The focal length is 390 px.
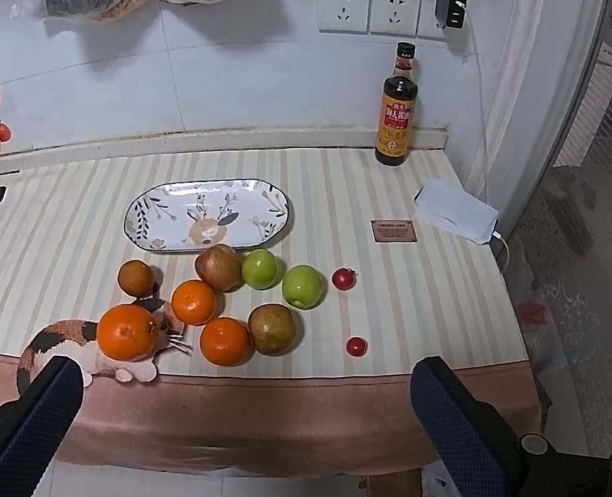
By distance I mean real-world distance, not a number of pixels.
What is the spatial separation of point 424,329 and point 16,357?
0.607m

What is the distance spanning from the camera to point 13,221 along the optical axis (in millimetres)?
631

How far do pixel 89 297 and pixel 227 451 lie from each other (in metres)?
0.314

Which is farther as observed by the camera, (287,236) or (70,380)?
(287,236)

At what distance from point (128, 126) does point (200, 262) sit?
0.388 m

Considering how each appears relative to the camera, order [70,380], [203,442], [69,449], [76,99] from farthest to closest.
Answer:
[76,99] → [69,449] → [203,442] → [70,380]

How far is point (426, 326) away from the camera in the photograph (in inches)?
21.29

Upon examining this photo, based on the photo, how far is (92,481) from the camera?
0.962 metres

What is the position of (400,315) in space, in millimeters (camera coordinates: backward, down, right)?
(-552, 95, 137)

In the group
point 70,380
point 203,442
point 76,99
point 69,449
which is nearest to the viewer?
point 70,380

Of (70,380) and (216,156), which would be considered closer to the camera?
(70,380)

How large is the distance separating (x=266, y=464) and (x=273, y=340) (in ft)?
0.622

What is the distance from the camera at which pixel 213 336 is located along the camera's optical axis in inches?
18.48

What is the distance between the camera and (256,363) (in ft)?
1.629

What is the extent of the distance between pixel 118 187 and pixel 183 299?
1.104ft

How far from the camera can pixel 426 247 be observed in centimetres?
63.3

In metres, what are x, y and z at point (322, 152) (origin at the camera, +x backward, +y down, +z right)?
(-0.777, -0.191, 0.035)

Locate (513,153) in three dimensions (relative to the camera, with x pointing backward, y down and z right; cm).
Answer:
(-65.6, -17.4, 39.7)

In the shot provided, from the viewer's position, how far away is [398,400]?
0.471m

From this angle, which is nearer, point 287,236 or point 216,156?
point 287,236

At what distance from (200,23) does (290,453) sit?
2.197 ft

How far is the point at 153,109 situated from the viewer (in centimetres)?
69.3

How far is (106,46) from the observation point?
0.570 meters
